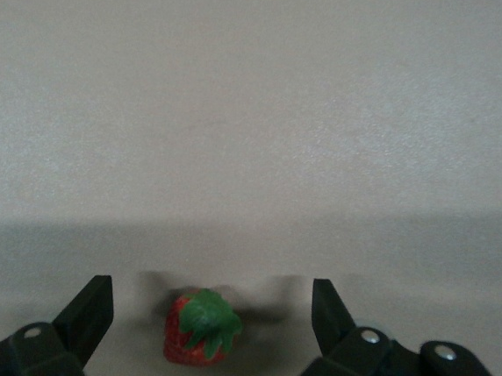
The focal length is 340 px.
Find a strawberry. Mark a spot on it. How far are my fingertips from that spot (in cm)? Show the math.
Where the fingertips would meet: at (213, 297), depth: about 16.4 cm
Strawberry: at (203, 327), depth: about 13.5 cm
Forward = object depth - fingertip depth = 13.5 - 16.4 = -2.9 cm
Right of the fingertips: about -0.2 cm
Down from the fingertips: about 0.1 cm
Distance = sqrt(forward^2 + right^2 + down^2) = sqrt((-2.9)^2 + (-0.2)^2 + 0.1^2) = 2.9 cm
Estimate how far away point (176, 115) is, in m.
0.169
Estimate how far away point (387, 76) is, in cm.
16.8
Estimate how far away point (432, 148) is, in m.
0.165
